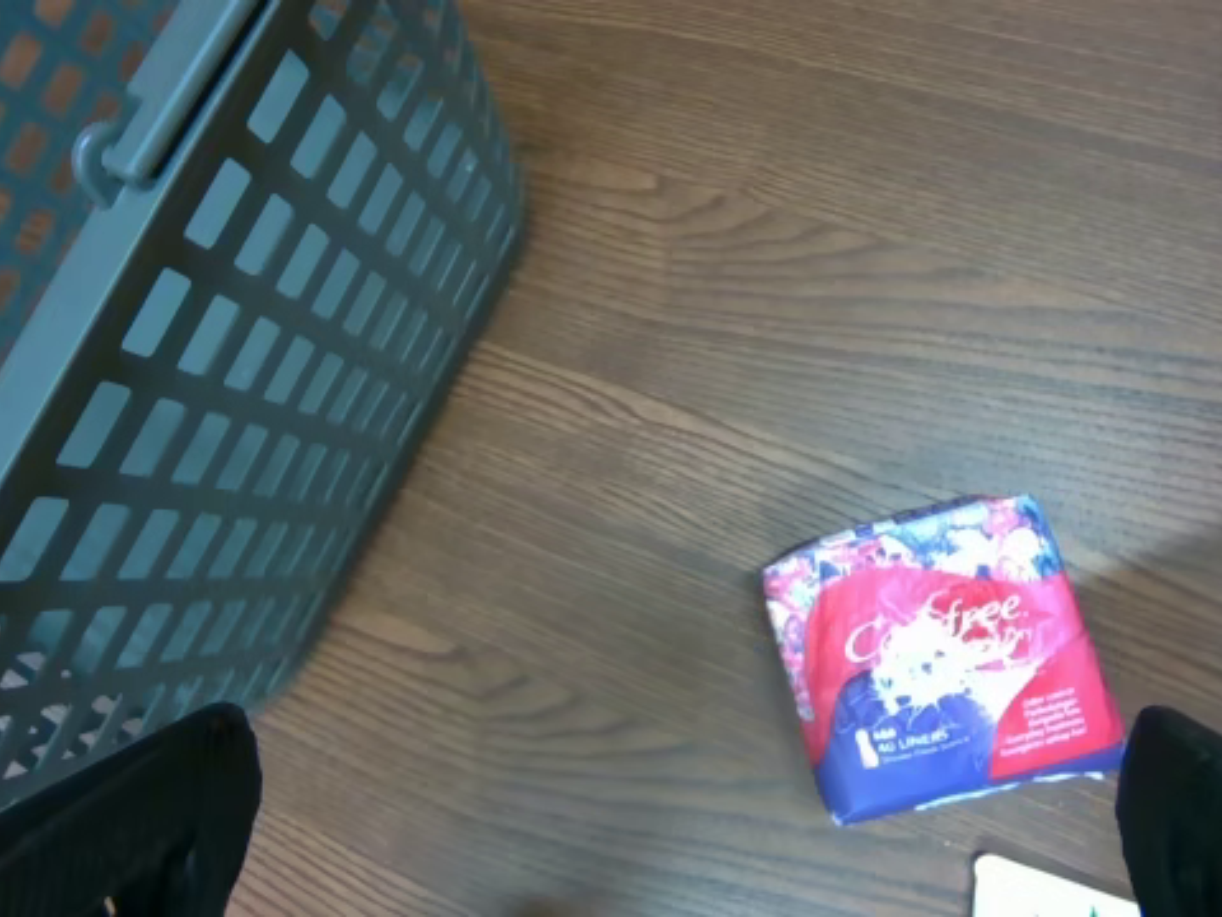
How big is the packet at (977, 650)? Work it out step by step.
Actual size ≈ 12.7 cm
Edge pixels: (796, 702), (1080, 622)
Size in pixels = √((1080 - 796)² + (702 - 622)²) = 295 px
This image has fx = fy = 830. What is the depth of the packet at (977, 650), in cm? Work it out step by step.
Depth = focal length · actual size / size in pixels = 830 · 12.7 / 295 = 35.7 cm
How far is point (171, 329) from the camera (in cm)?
24.5
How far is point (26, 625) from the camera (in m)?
0.245
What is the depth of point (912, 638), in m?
0.356
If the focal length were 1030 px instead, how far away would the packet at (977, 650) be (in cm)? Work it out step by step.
Depth = focal length · actual size / size in pixels = 1030 · 12.7 / 295 = 44.3 cm
